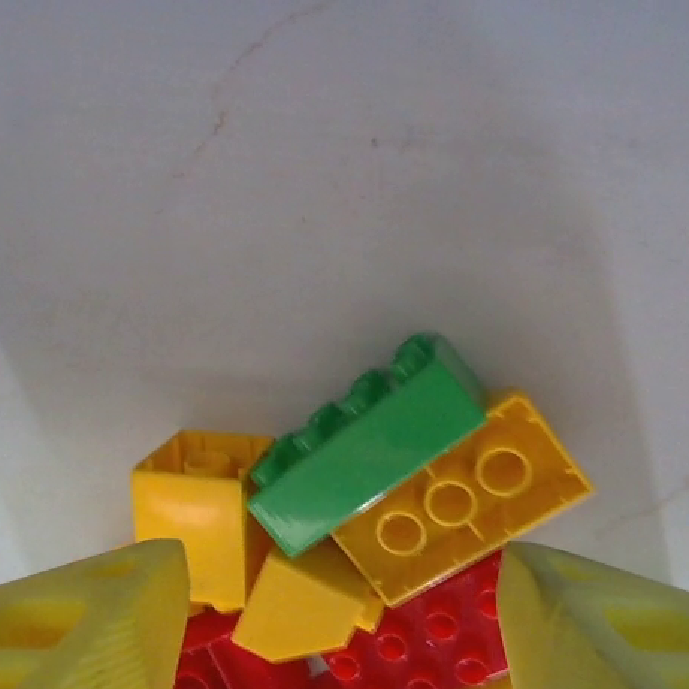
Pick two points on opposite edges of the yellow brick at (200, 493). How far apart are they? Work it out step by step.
Physical size: about 5.0 cm
Edges: (199, 602), (202, 432)
Apparent size = sqrt((202 - 199)^2 + (602 - 432)^2) = 170 px
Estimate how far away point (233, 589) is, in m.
0.159
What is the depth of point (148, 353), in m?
0.182
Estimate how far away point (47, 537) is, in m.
0.207
